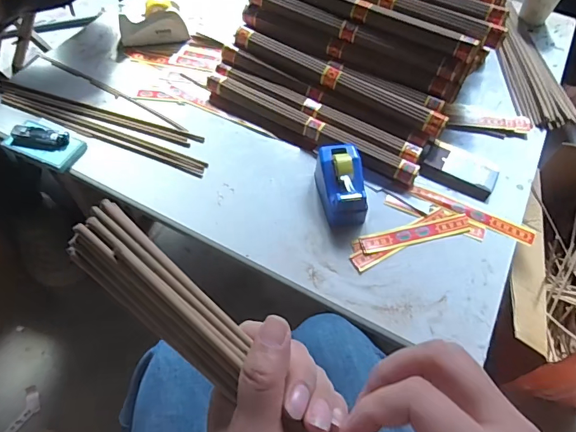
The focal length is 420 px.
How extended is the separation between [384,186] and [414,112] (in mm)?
120

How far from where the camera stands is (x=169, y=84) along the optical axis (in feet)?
2.233

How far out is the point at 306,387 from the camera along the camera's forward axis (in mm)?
207

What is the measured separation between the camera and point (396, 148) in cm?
58.9

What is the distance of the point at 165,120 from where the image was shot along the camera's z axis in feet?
2.101

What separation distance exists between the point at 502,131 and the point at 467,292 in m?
0.292

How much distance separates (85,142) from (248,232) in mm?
272

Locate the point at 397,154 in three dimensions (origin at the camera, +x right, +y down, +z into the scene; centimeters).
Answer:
(15.4, -8.7, 58.3)

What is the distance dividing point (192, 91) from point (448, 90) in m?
0.394

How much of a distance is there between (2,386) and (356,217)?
2.485 ft

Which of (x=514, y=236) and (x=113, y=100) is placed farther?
(x=113, y=100)

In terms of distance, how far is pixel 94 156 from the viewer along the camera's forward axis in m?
0.593

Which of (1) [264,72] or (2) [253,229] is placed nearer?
(2) [253,229]

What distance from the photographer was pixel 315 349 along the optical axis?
443 mm

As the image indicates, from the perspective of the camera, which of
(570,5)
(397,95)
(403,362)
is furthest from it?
(570,5)

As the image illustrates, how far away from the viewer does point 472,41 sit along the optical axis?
0.574 m

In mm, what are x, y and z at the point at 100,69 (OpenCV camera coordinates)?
(-311, -244, 702)

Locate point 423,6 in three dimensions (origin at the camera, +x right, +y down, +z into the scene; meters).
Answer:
(0.204, -0.315, 0.620)

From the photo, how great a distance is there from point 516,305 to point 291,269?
41.8 cm

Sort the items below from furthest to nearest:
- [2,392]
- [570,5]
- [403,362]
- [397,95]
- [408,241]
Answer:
1. [570,5]
2. [2,392]
3. [397,95]
4. [408,241]
5. [403,362]

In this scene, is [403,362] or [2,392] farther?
[2,392]

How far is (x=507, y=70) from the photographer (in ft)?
2.324

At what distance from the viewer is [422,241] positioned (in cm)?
53.6
